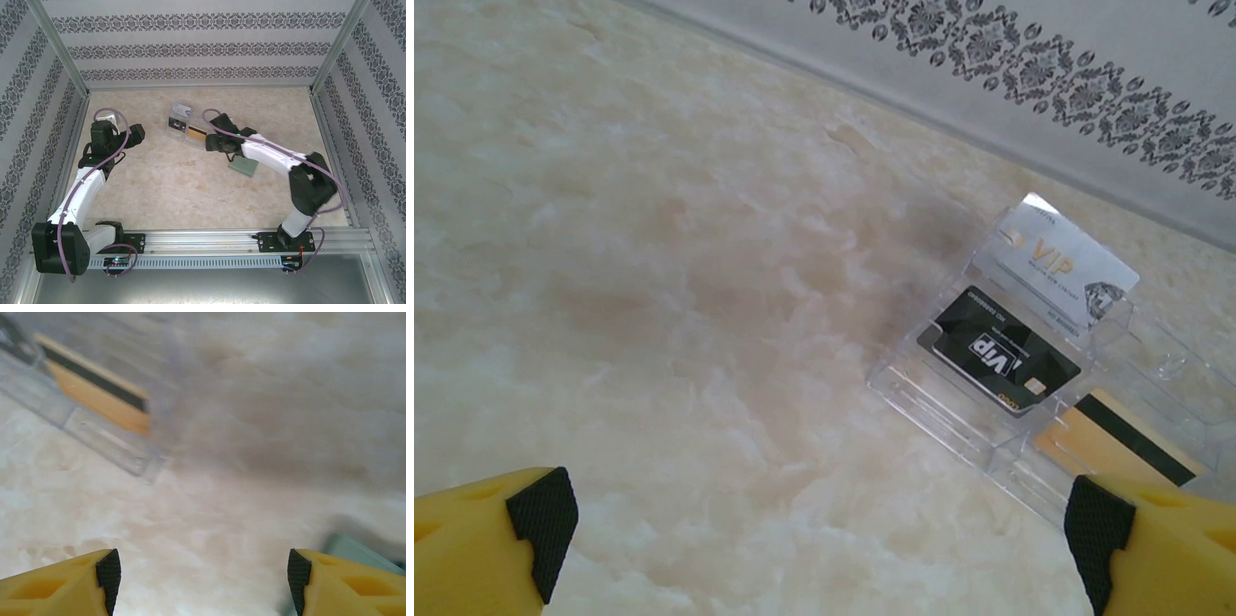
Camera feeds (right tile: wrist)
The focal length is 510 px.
1. Is the white card at (1057, 263) at less than 0.2 m from the camera? Reply YES or NO.
NO
2. Hey, which is nearer the camera, the black card at (999, 351) or the spot at (513, 395)?
spot at (513, 395)
3. Which sits closer to the camera, the gold-orange card at (1121, 442) or the spot at (1169, 260), in this frame?
gold-orange card at (1121, 442)
4. What is the depth value of the spot at (1021, 398)? (Unit: m) Just the number.
0.322
5. Distance from the gold-orange card at (1121, 442) to the black card at (999, 351)? (Unit: m) Just the number.
0.095
6. Estimate the camera's range to the spot at (848, 65). (Unit: m) Just the number.
0.469
7. Does the camera see the spot at (819, 201) at a greater distance than the spot at (1182, 297)? Reply YES or NO.
NO
